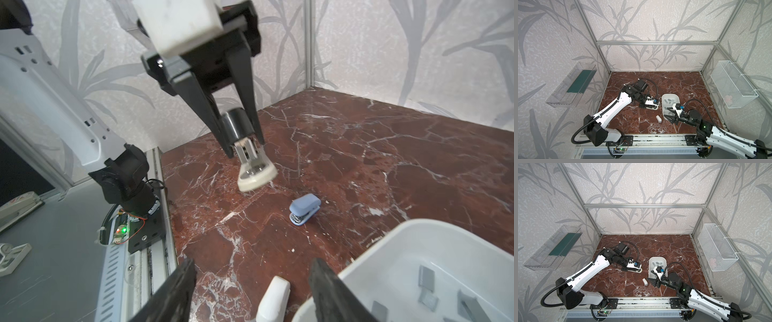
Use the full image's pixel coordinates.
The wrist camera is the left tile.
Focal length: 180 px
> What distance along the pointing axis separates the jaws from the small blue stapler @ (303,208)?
17.9 cm
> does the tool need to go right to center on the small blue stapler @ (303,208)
yes
